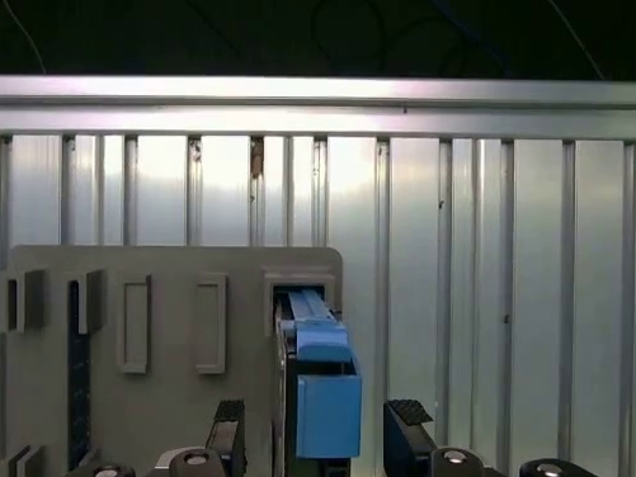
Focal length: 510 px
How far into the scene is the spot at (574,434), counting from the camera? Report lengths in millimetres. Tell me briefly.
It's about 334 mm away.
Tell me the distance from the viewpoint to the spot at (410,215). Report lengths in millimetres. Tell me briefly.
Roughly 325 mm.
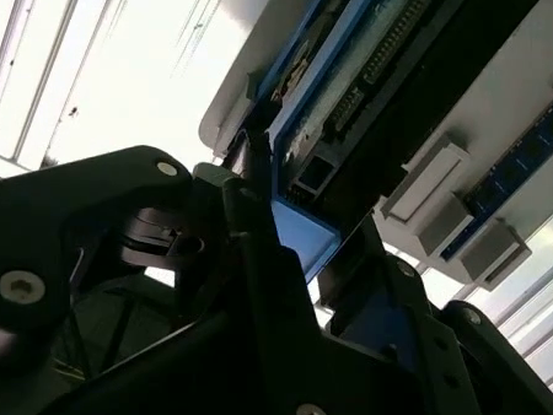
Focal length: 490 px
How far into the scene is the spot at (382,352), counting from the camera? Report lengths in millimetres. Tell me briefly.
It's about 102 mm away.
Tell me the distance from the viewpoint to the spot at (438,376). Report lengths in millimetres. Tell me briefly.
Roughly 84 mm.
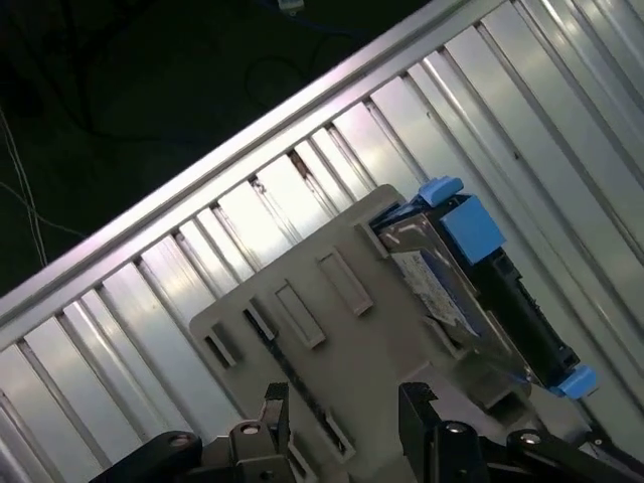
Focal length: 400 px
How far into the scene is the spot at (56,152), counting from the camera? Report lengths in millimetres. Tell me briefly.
It's about 1172 mm away.
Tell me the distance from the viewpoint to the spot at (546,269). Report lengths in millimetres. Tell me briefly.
Roughly 343 mm.
